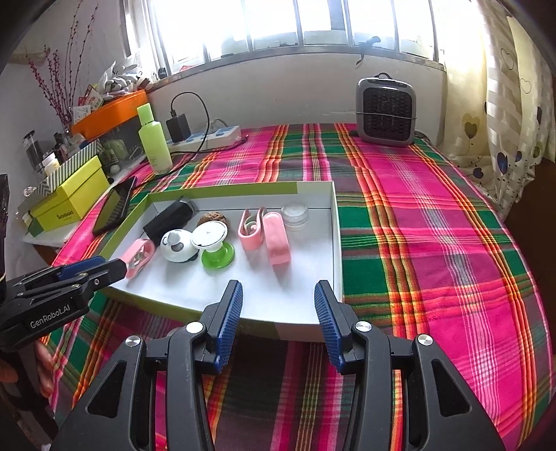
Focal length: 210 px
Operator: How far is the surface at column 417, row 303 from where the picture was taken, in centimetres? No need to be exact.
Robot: 14 cm
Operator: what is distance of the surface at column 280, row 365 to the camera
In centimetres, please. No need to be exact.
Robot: 12 cm
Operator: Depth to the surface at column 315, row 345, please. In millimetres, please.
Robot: 130 mm
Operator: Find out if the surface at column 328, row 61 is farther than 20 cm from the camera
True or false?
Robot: true
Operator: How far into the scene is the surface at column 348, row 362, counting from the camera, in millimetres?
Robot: 64 mm
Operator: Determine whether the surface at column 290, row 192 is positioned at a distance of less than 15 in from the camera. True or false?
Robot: true
